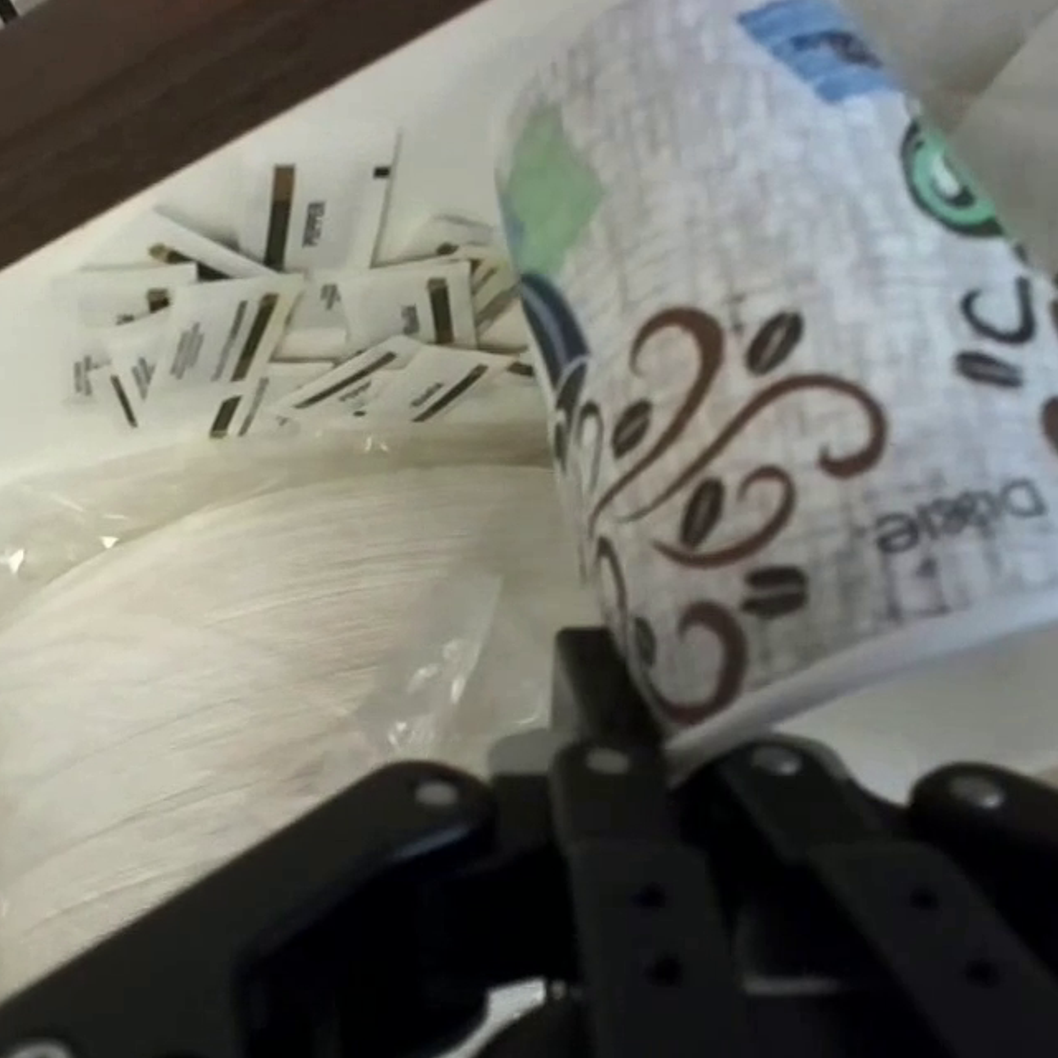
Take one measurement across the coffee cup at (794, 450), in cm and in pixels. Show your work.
True span ≈ 6.4 cm
Opposite edges: (599, 605), (1031, 264)
Span in the image = sqrt((1031 - 599)^2 + (605 - 264)^2) = 550 px
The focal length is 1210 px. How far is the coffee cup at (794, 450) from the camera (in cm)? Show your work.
Depth = focal length * true span / span in the image = 1210 * 6.4 / 550 = 14.1 cm
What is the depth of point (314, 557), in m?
0.270
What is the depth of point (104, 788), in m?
0.270
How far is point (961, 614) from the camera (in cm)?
12.0
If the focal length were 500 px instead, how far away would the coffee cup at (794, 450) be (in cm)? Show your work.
Depth = focal length * true span / span in the image = 500 * 6.4 / 550 = 5.8 cm
